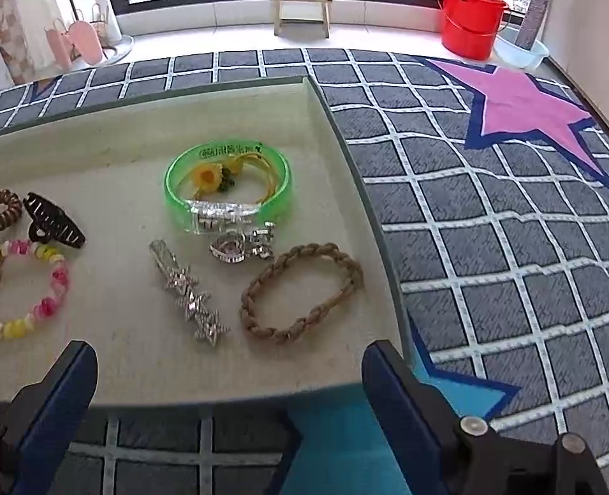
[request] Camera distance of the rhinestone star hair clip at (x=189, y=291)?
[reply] 18.0cm
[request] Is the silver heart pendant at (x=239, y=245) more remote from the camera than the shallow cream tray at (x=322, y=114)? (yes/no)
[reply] no
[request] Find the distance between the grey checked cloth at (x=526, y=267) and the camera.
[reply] 20.8cm
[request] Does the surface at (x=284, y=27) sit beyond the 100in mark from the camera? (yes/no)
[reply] no
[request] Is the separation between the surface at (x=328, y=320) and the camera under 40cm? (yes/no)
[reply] yes
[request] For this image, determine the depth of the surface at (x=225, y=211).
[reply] 19.8cm
